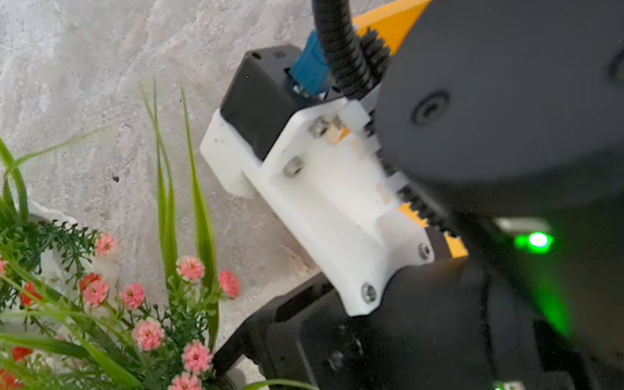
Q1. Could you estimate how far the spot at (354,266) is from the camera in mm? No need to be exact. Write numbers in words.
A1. One hundred seventy-six millimetres

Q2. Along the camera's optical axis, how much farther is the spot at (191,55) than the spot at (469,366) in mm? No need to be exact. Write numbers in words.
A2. Two hundred nine millimetres

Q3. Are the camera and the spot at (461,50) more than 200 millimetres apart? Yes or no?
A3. No

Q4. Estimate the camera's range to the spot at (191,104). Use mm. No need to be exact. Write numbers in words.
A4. Three hundred fifty-four millimetres

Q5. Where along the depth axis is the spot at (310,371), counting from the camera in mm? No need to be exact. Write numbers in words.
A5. One hundred sixty millimetres

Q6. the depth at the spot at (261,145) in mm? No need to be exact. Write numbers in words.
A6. One hundred eighty-six millimetres

